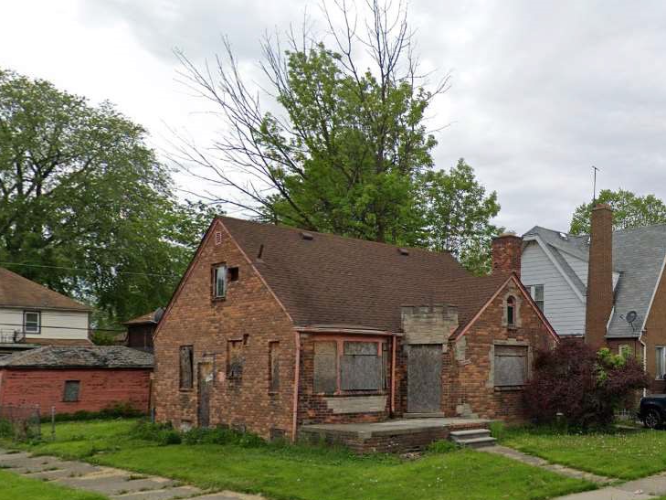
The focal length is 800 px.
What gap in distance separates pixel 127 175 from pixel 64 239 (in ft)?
18.4

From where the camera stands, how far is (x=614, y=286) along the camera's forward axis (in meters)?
33.0

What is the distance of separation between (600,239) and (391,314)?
10652mm

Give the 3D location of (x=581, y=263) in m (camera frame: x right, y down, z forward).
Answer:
(10.62, 0.60, 33.23)

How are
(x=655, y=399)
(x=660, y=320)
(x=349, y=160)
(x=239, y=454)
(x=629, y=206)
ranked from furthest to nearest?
(x=629, y=206)
(x=349, y=160)
(x=660, y=320)
(x=655, y=399)
(x=239, y=454)

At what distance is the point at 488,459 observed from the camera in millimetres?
17067

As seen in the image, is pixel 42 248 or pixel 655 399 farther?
pixel 42 248

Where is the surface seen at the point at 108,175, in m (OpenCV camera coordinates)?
(-14.26, -4.77, 53.55)

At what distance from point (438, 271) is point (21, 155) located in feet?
110

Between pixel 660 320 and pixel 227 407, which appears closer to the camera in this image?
pixel 227 407

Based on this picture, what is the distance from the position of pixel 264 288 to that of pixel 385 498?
918cm

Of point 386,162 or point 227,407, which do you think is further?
point 386,162

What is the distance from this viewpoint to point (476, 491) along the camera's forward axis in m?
13.9

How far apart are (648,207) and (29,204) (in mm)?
46034

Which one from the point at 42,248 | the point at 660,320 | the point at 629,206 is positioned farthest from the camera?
the point at 629,206

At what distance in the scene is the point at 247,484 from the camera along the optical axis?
15550 millimetres

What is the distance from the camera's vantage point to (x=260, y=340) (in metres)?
21.7

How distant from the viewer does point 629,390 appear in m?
22.1

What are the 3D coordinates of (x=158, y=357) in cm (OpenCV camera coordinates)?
(-553, 346, 2671)

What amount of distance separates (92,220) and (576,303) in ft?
108

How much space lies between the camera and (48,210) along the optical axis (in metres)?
53.0

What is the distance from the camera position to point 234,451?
20.3 m

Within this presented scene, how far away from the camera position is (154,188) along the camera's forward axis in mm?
57000
